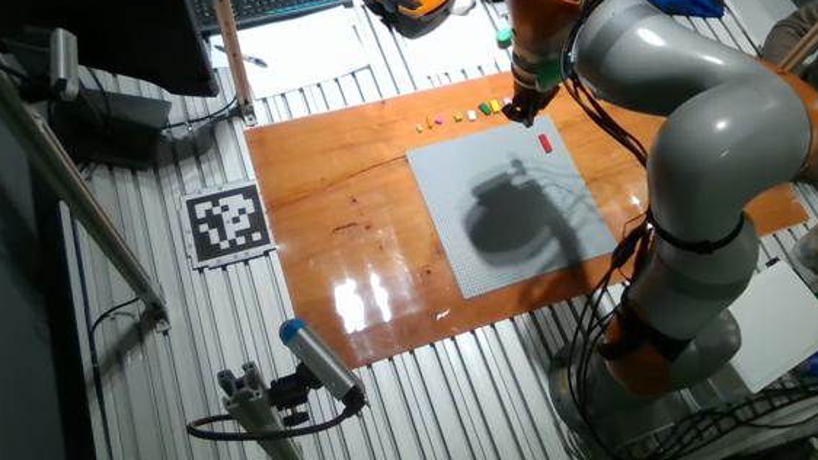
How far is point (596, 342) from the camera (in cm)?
101.0
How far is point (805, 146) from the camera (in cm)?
72.3
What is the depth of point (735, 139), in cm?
70.2
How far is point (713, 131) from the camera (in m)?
0.710
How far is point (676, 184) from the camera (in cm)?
73.4
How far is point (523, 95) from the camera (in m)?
1.218
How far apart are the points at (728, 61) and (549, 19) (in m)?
0.282
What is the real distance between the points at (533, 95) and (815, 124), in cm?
54.4
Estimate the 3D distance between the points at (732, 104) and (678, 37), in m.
0.139
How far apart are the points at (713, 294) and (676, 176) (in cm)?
21.5
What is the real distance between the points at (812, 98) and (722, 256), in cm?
20.8
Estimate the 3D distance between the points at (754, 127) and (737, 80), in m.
0.084
